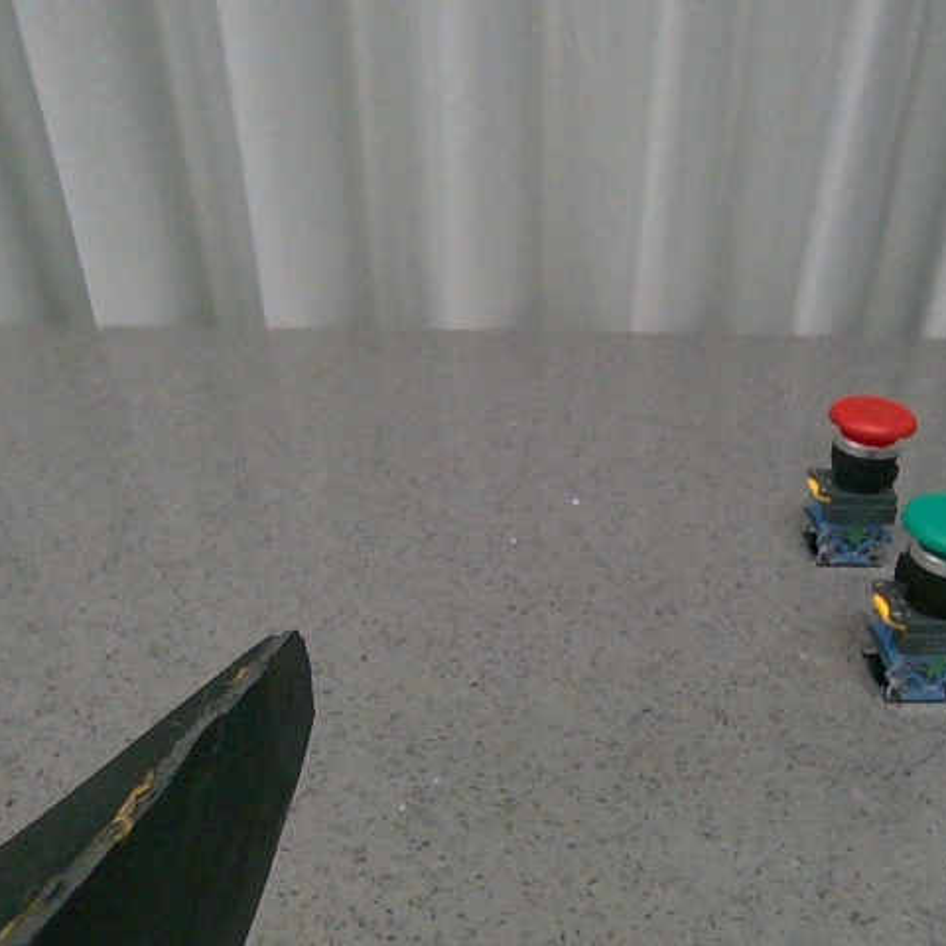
What's the straight-line gap from fingertip to the red-capped button at [862, 479], in mm? Answer in a sentence.
Answer:
The red-capped button at [862, 479] sits 293 mm from the gripper's fingertips.
How much do the fingers need to go left or right to get in line with the green-capped button at [941, 594], in mm? Answer in a sentence.
Answer:
Lining my fingers up with the green-capped button at [941, 594] takes a sideways move of 132 mm right.
the depth at the green-capped button at [941, 594], in mm? Answer in a sentence.
Answer:
Relative to the camera, the green-capped button at [941, 594] sits at a depth of 279 mm.
